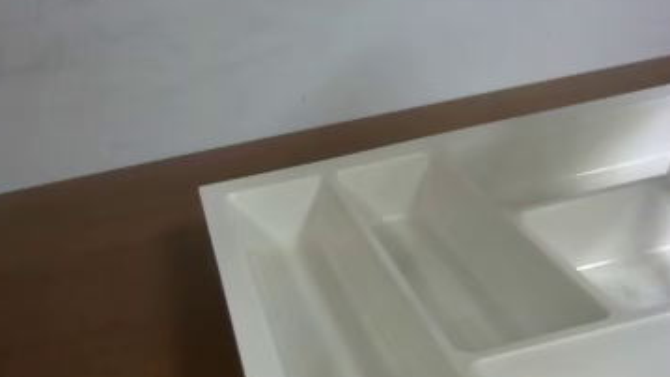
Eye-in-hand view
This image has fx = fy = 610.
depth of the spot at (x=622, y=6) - 0.693 meters.
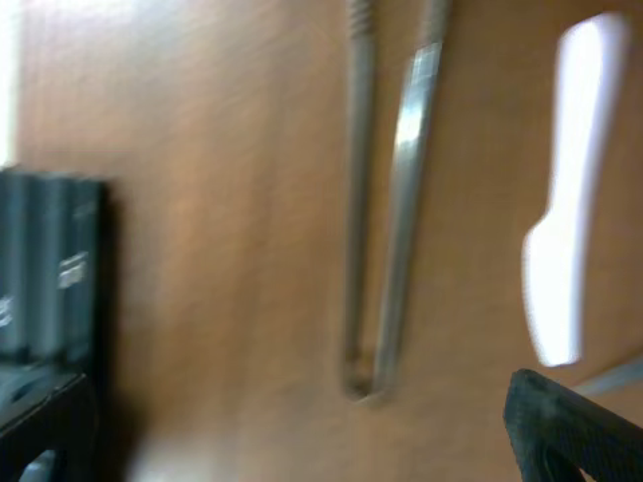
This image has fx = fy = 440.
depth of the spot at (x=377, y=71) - 0.227 meters.
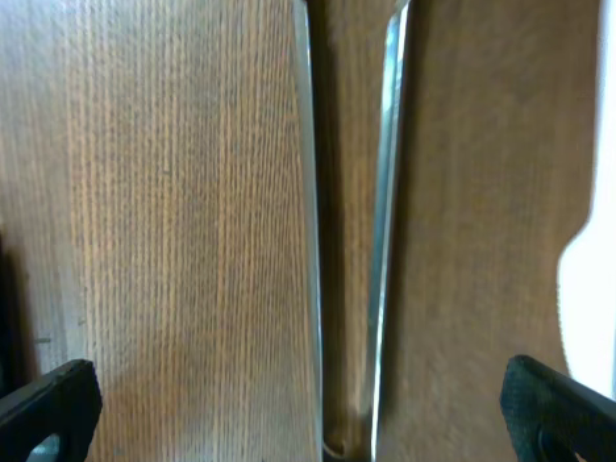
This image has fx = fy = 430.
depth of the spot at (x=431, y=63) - 0.156 meters.
